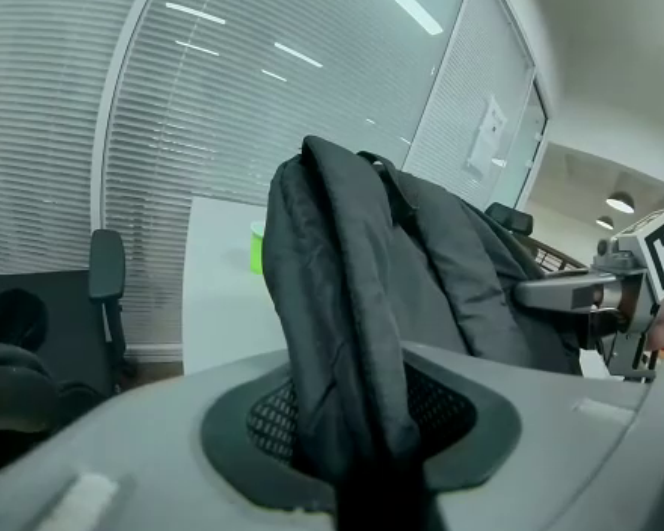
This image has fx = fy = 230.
backpack position in the image ... (362, 349)
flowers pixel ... Not in view
camera-to-point (476, 380) distance ... 6.8cm
camera range to point (292, 305) ... 10.3cm
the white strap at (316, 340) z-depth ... Not in this picture
